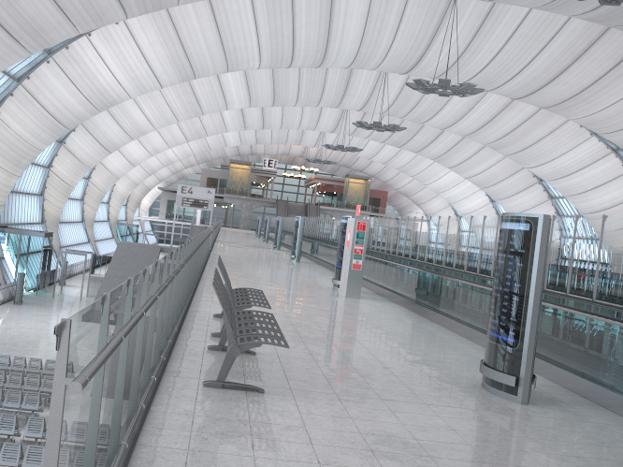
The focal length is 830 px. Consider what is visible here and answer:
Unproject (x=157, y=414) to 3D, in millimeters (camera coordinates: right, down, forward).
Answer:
(-1115, 1307, 5985)

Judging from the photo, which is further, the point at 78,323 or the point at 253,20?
the point at 253,20

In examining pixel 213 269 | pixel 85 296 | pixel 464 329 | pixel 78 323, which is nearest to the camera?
pixel 78 323

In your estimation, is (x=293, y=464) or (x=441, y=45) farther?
(x=441, y=45)

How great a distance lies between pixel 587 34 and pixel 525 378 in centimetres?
4058

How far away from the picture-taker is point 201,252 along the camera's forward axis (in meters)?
20.1

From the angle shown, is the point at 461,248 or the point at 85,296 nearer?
the point at 461,248

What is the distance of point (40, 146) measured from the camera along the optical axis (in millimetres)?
48838

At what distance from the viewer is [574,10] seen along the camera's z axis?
117 feet

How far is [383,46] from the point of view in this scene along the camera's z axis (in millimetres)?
47909

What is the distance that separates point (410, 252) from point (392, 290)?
213 inches

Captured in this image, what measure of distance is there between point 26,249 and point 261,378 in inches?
1889

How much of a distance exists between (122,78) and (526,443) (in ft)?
142

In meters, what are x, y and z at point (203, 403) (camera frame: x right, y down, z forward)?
(-0.85, 1.34, 6.50)

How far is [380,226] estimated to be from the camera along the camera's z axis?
101ft

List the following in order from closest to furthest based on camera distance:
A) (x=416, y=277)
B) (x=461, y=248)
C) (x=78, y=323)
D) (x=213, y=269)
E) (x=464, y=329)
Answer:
(x=78, y=323), (x=464, y=329), (x=416, y=277), (x=461, y=248), (x=213, y=269)

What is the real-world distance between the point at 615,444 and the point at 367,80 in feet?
193

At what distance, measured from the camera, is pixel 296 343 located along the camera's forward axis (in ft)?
34.3

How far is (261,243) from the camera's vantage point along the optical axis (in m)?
55.8

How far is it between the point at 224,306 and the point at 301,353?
2.79m

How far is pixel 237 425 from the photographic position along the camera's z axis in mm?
5968

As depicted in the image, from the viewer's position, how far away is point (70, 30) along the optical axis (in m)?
31.7

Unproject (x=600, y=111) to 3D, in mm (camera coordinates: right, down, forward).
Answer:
(17439, -7371, 51006)
